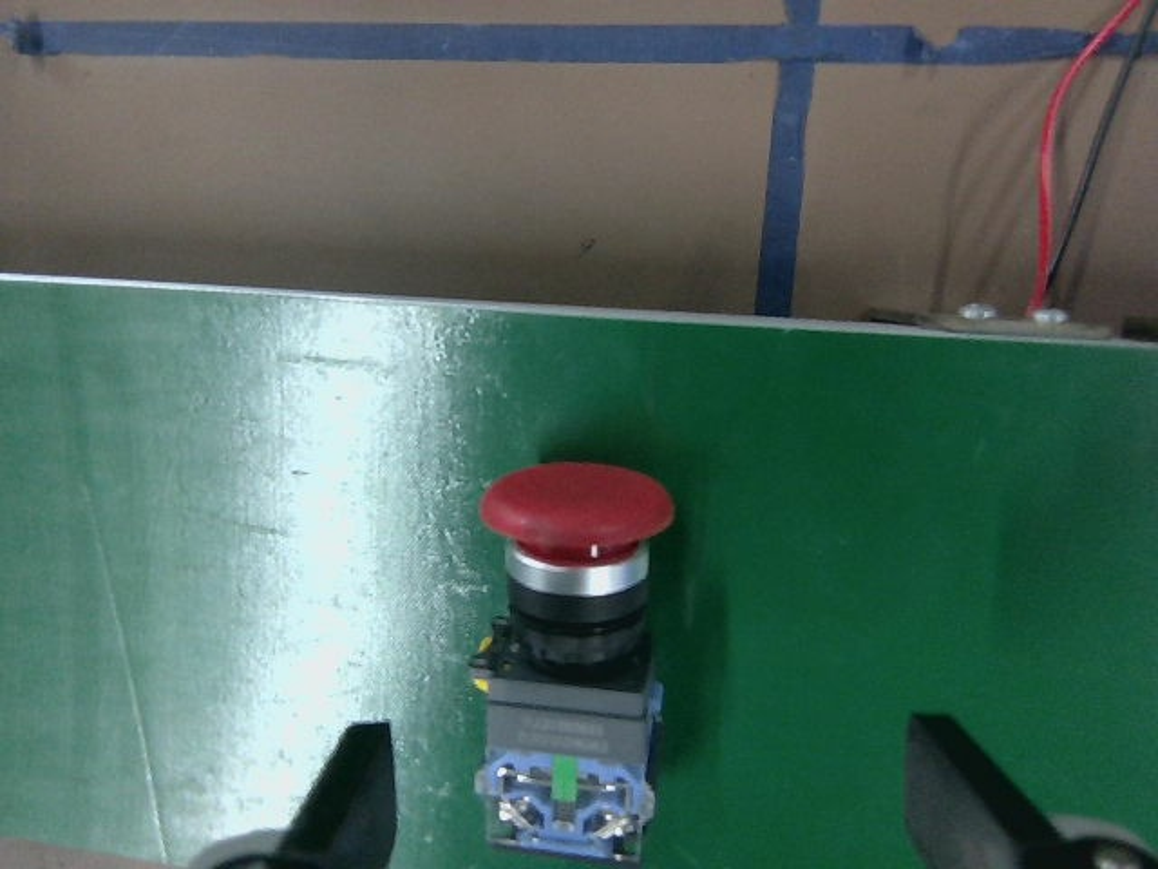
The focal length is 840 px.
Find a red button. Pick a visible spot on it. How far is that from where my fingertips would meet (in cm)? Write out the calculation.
Where the fingertips would meet: pixel (644, 737), depth: about 16.0 cm
Red button: pixel (569, 511), depth: about 16.6 cm
Ahead = object depth - fingertip depth = 16.6 - 16.0 = 0.6 cm
Right of the fingertips: about -1.4 cm
Down from the fingertips: about -4.2 cm
Straight-line distance = sqrt(ahead^2 + right^2 + down^2) = sqrt(0.6^2 + (-1.4)^2 + (-4.2)^2) = 4.5 cm
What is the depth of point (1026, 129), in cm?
22.7
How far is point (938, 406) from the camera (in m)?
0.176
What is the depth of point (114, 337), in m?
0.201
